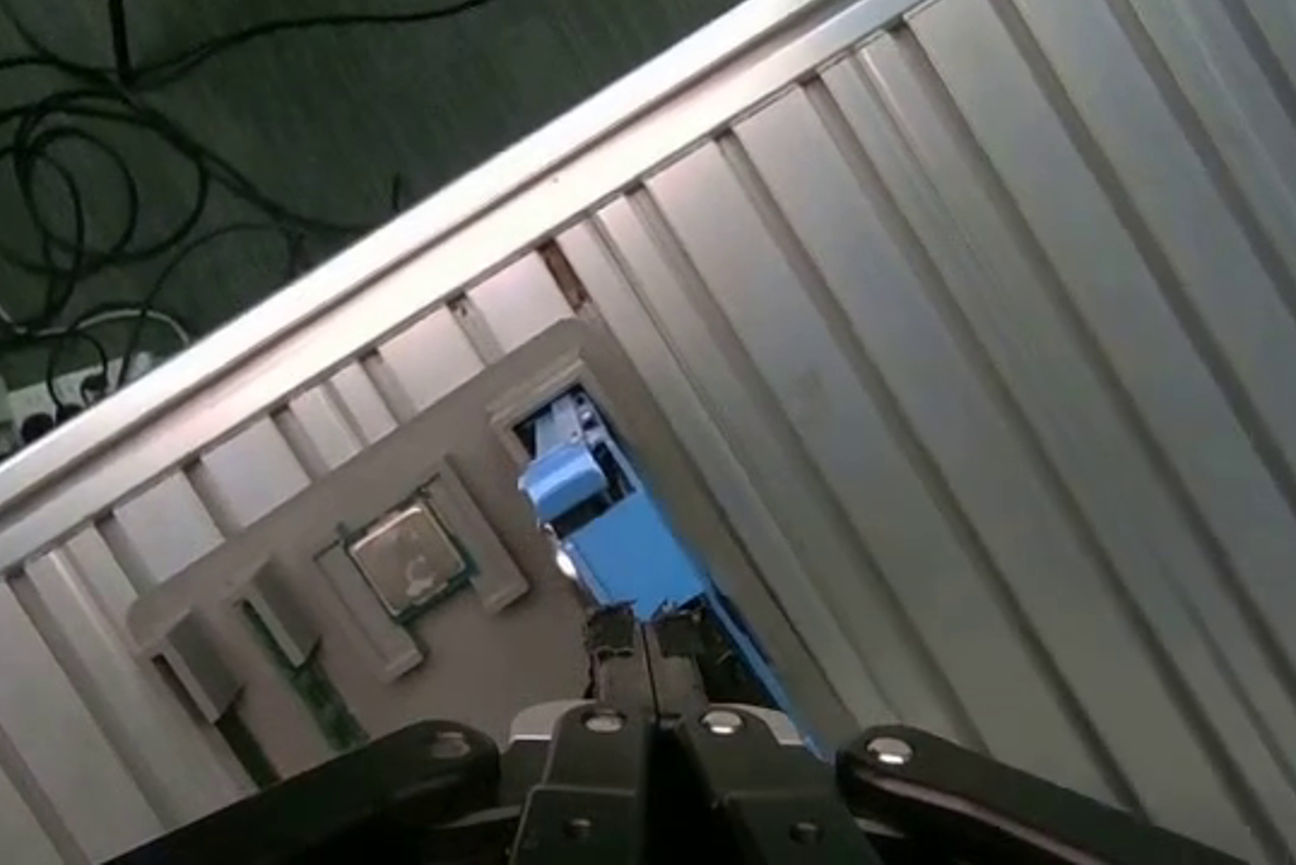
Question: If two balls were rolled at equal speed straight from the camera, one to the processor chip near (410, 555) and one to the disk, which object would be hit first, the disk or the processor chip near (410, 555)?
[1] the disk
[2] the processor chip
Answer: 1

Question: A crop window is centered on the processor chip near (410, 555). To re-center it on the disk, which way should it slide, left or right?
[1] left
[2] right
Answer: 2

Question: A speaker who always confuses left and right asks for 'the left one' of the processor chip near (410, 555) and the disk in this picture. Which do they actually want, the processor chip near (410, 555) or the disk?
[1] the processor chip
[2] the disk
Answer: 2

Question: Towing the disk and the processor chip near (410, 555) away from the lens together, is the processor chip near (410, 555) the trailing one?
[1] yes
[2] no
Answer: 2

